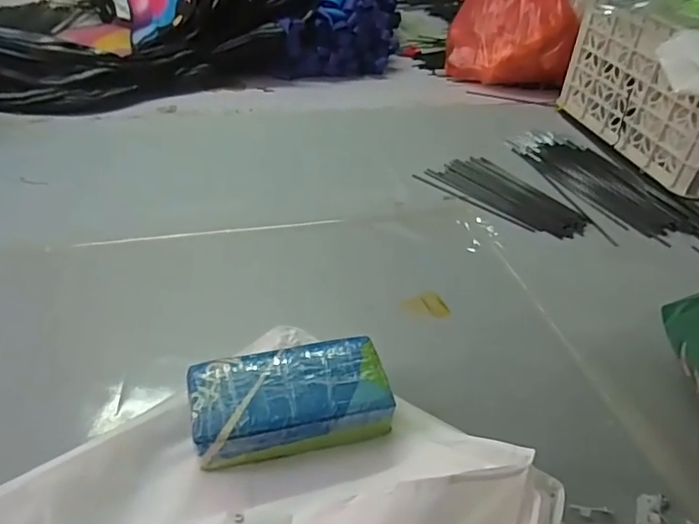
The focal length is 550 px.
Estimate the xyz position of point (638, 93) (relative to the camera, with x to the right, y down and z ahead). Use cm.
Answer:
(59.0, -34.4, 112.3)

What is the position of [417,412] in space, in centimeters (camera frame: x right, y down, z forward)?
(7.4, 16.5, 59.5)

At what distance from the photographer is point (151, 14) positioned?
1.415 metres

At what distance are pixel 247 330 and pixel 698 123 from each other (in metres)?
0.876

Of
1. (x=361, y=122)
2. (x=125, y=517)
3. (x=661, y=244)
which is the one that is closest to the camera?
(x=125, y=517)

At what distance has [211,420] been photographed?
20.45 inches

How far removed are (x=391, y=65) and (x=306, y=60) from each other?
27.2 centimetres

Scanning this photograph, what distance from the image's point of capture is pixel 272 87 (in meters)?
1.318

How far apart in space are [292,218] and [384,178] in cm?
21.9

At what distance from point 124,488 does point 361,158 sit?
723 mm

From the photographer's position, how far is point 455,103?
132.0 cm

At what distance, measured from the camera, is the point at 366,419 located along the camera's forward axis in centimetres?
54.6

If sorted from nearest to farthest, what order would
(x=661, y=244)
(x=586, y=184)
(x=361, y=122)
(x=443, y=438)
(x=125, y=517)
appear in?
1. (x=125, y=517)
2. (x=443, y=438)
3. (x=661, y=244)
4. (x=586, y=184)
5. (x=361, y=122)

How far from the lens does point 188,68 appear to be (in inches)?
49.20

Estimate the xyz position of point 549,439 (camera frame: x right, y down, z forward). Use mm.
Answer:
(222, 196, 600)

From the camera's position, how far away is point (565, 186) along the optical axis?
3.434ft

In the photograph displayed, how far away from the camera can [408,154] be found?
1.093 metres

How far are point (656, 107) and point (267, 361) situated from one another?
94.3 cm

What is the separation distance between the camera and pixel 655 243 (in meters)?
0.907

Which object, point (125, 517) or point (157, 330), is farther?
point (157, 330)

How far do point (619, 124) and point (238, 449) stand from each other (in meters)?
1.069

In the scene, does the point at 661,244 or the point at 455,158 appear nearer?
the point at 661,244
